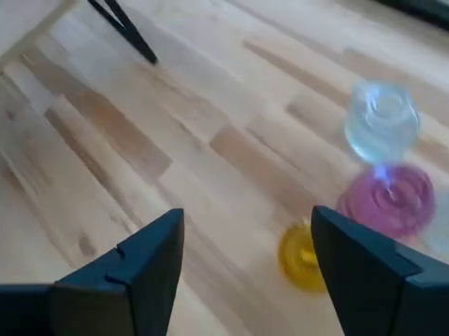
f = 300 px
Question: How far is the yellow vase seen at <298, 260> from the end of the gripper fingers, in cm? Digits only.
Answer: 21.0

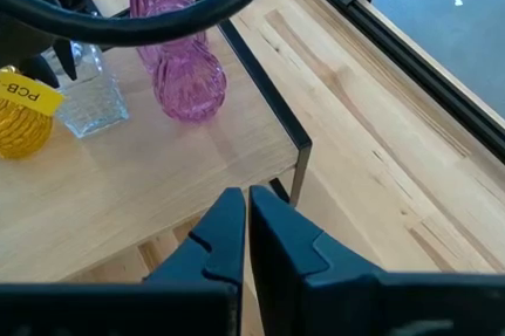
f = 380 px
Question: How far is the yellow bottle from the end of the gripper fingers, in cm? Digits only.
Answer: 26.1

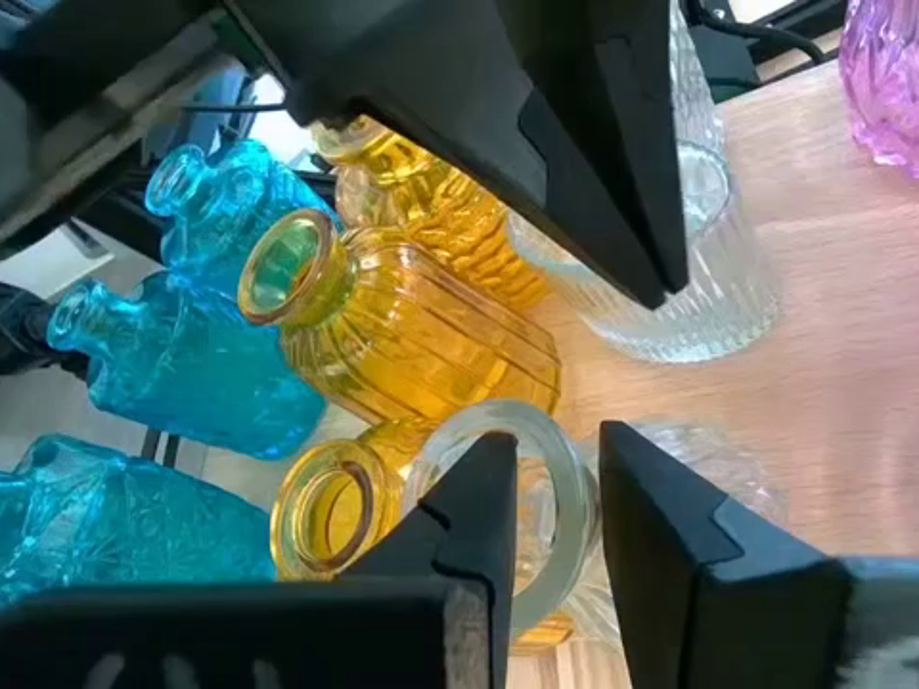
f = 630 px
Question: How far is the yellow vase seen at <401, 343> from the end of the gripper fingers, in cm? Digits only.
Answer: 7.5

